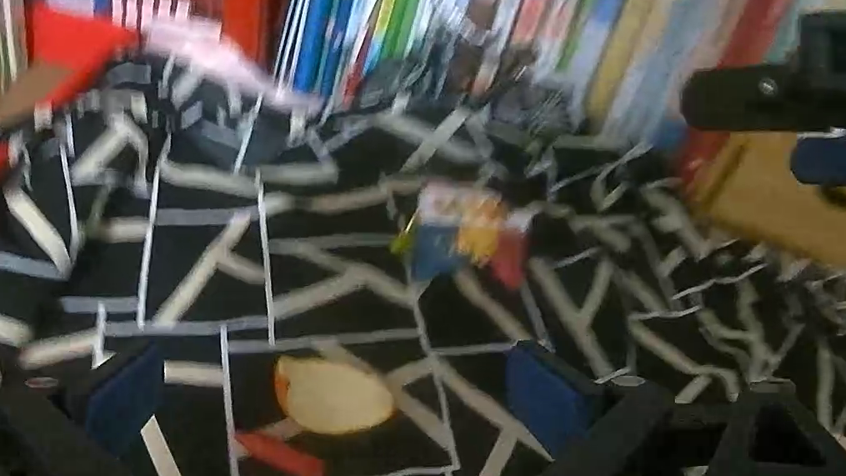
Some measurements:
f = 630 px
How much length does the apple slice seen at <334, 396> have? 0.059 m
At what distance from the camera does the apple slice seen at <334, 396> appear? 0.307 m
